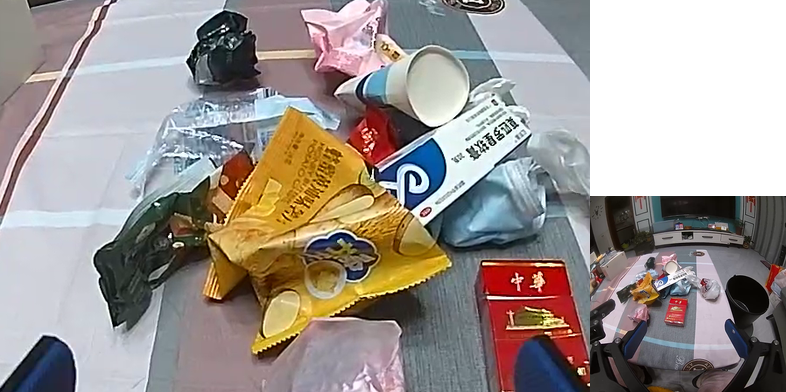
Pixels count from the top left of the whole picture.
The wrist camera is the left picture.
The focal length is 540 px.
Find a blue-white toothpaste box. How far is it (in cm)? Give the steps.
Location: (454, 157)
Edge pixels: (436, 128), (481, 179)
Size in the image = √((481 − 436)² + (179 − 128)²) = 68 px
True size ≈ 4.3 cm
Distance from the camera = focal length × true size ÷ size in the image = 540 × 4.3 ÷ 68 = 34.1 cm
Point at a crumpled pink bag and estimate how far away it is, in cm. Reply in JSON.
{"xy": [340, 389], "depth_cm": 21.3}
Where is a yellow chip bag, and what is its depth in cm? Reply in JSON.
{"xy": [315, 232], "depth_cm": 27.3}
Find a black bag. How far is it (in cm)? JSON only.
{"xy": [225, 48], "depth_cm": 44.2}
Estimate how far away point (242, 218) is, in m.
0.32
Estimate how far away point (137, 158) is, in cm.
41.9
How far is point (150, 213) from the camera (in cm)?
30.3
